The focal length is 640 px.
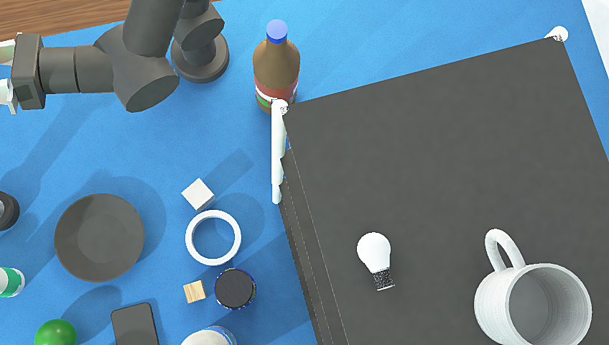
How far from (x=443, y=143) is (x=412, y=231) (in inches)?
3.54

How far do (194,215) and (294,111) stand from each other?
0.590 m

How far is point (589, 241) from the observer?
594mm

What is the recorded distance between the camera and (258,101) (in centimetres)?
117.1

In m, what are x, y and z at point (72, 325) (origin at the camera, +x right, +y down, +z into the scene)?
(-0.388, 0.257, 1.072)

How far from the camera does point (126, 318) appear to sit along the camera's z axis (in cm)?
110.0

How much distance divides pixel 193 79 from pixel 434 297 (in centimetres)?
73.2

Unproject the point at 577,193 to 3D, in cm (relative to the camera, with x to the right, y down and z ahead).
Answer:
(25.7, 2.0, 60.3)

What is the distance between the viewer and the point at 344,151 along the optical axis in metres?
0.600

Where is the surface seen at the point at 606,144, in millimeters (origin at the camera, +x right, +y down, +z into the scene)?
(571, -52, 1212)

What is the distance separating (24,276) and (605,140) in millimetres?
1090

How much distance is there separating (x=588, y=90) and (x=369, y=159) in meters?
0.810

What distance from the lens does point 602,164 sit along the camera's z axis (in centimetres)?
60.9

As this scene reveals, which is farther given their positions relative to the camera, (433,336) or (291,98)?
(291,98)

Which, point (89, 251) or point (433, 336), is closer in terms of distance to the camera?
point (433, 336)

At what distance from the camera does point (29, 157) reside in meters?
1.154

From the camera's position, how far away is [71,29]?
6.126 feet

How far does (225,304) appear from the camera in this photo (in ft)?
3.355

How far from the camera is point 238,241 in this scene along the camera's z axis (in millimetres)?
1119

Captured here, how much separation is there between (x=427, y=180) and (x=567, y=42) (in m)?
0.806
